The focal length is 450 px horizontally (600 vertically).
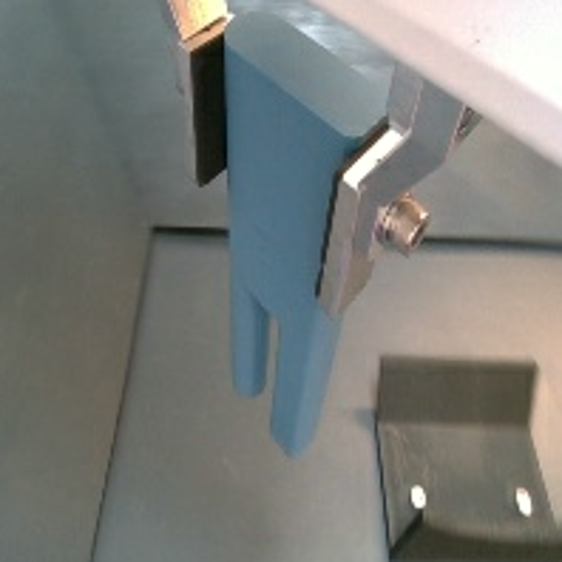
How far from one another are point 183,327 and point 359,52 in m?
0.251

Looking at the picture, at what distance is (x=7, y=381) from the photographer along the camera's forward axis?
10.89 inches

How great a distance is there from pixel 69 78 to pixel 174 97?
0.313 ft

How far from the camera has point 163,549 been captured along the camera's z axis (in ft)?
0.991

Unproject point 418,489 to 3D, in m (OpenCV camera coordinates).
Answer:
(0.099, 0.113, 0.323)

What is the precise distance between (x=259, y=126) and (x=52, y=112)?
30.8 centimetres

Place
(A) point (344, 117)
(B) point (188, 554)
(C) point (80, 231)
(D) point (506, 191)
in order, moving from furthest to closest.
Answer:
(D) point (506, 191) → (C) point (80, 231) → (B) point (188, 554) → (A) point (344, 117)

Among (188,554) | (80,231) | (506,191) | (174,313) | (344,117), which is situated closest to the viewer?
(344,117)

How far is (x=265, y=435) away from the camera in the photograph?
34.8cm

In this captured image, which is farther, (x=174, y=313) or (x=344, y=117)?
(x=174, y=313)

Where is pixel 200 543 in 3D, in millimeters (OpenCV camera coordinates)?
(-58, 141, 306)

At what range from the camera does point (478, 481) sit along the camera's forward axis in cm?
33.5

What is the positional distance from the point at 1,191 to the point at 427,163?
318 millimetres

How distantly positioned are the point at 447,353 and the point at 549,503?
111mm

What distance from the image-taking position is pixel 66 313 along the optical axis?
32.7cm

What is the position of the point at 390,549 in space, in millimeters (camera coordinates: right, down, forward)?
(76, 141, 311)

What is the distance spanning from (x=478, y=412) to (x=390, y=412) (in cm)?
6.8

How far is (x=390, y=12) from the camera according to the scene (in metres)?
0.079

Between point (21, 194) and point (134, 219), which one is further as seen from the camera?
point (134, 219)

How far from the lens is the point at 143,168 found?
0.427 m

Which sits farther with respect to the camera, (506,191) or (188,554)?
(506,191)

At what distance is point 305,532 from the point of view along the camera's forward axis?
31.6 cm

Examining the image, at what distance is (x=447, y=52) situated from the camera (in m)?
0.074
